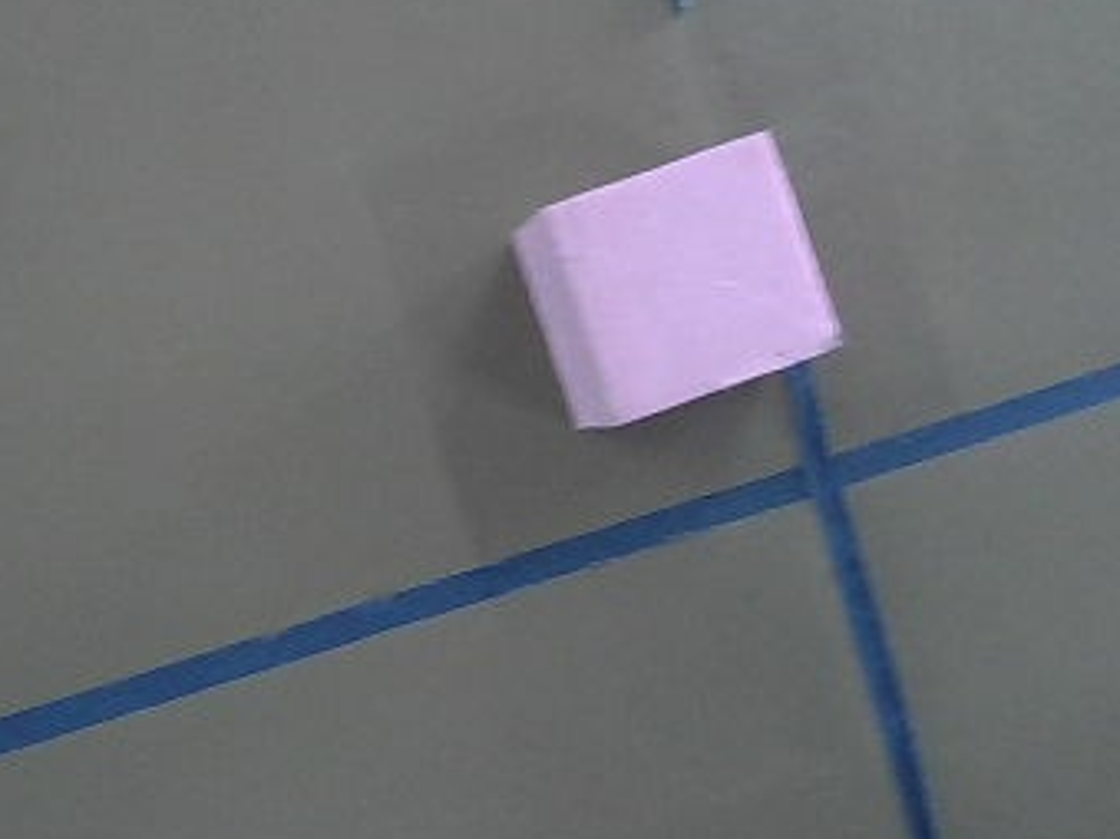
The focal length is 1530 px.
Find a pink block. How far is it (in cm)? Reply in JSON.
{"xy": [678, 289], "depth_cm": 38.3}
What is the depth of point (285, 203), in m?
0.443
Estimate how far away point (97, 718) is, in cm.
42.3
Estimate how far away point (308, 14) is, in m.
0.449
